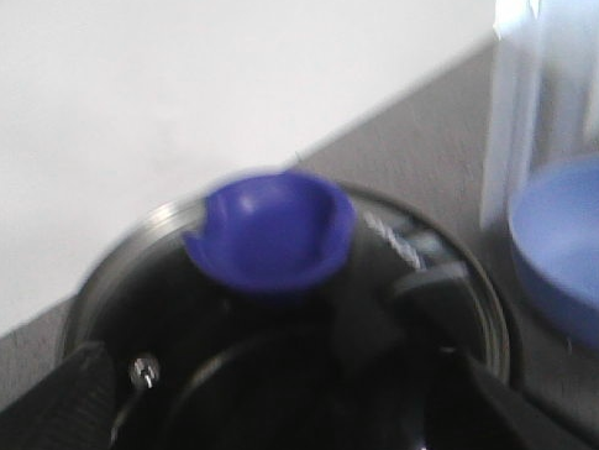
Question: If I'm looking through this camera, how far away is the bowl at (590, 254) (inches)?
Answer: Approximately 17.2 in.

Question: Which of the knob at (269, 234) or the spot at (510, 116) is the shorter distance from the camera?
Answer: Closer: the knob at (269, 234)

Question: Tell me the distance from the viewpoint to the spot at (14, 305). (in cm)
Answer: Approximately 44.7 cm.

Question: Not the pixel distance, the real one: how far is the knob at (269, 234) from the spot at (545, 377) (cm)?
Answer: Roughly 24.3 cm.

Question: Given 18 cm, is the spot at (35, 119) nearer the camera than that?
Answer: Nope

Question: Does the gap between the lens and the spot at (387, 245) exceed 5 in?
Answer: Yep

